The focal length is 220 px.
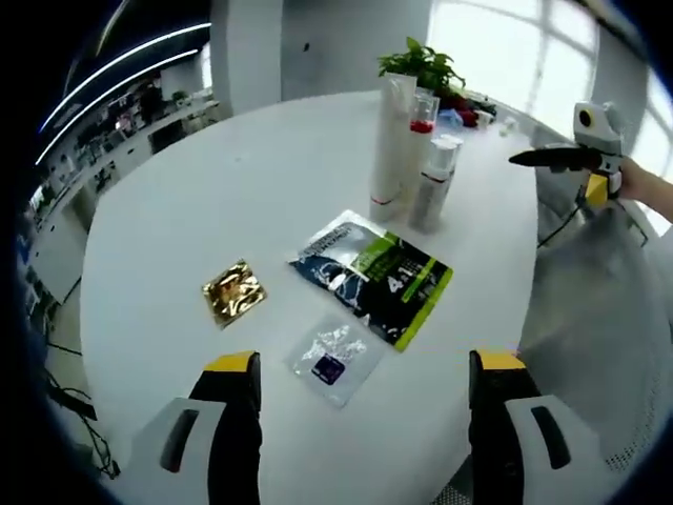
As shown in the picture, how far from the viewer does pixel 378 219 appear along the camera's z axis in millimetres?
291

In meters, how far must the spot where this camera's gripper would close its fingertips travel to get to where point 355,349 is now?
0.068

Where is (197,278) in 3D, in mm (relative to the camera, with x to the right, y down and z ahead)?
(-194, 23, 216)

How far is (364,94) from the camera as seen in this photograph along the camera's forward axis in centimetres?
110.5

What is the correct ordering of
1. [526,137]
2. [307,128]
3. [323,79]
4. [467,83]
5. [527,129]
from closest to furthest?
1. [307,128]
2. [526,137]
3. [527,129]
4. [467,83]
5. [323,79]

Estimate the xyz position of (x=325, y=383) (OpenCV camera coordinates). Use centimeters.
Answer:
(-2.7, 10.3, 16.4)

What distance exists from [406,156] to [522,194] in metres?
0.387

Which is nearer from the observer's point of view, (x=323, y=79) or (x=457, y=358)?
(x=457, y=358)

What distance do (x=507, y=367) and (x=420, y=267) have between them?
17.0 centimetres

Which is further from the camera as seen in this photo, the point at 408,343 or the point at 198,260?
the point at 198,260

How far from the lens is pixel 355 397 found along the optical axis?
0.158 m

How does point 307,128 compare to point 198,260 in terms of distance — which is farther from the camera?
point 307,128

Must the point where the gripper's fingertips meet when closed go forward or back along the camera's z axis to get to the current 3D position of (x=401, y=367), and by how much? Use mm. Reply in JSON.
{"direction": "forward", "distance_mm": 52}

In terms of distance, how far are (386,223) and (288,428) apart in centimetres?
26.1

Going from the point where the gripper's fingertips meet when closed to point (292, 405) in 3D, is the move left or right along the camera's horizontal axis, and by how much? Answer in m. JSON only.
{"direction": "left", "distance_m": 0.051}

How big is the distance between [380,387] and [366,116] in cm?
81.4

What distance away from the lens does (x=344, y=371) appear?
0.172 metres

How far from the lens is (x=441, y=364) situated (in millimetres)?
178

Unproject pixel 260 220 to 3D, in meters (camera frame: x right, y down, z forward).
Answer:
(-0.136, -0.054, 0.285)

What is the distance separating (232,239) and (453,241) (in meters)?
0.296

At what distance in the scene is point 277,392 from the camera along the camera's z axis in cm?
15.3

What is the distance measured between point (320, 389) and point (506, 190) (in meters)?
0.519

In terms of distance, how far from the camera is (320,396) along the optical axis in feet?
0.513

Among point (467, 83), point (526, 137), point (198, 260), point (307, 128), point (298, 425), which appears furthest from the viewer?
point (467, 83)

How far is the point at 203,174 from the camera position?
1.249 feet

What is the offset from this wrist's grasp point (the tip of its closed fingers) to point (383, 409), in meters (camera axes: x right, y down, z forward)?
(0.023, 0.073, 0.027)

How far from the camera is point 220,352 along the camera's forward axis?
0.548 ft
